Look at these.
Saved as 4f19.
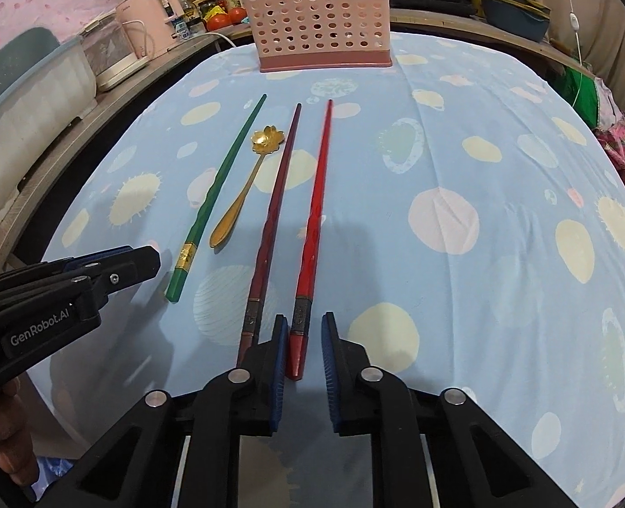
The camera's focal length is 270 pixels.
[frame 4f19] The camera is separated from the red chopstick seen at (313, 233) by 15.3 cm.
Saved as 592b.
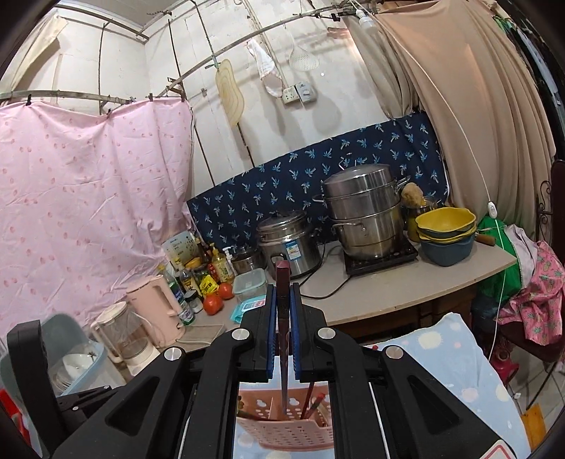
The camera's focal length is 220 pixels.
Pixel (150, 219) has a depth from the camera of 97.5 cm.
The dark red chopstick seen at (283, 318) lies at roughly 11.6 cm from the camera.
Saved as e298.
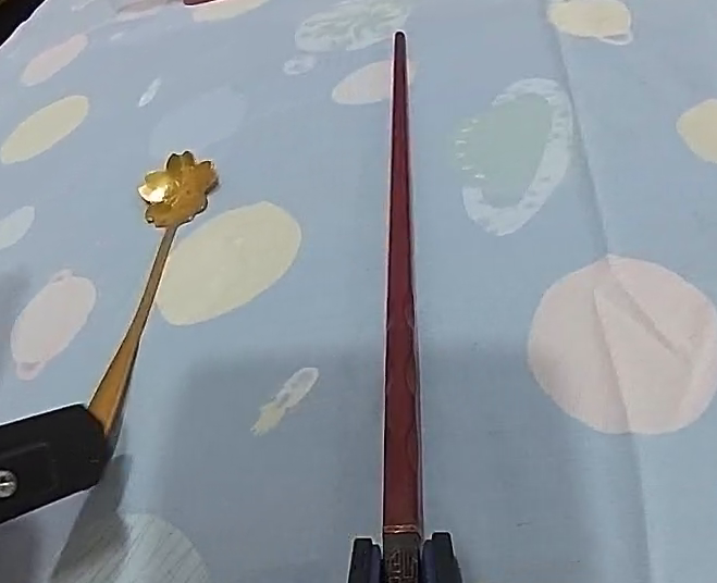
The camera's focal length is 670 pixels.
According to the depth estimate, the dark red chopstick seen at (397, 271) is 17.0 cm from the camera.
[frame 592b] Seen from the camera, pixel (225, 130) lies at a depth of 116.3 cm.
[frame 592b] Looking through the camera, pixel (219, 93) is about 96.0 cm away.
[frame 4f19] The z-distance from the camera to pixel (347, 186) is 17.0 cm.
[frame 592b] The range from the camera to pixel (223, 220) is 124.4 cm.
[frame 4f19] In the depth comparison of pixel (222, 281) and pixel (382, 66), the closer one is pixel (222, 281).
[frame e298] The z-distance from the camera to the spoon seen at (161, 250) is 20.9 cm.
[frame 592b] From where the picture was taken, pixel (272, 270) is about 92.9 cm away.
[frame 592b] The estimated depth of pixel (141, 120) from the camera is 86.3 cm.
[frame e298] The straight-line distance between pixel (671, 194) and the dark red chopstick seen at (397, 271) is 7.8 cm.
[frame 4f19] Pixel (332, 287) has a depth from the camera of 13.6 cm.
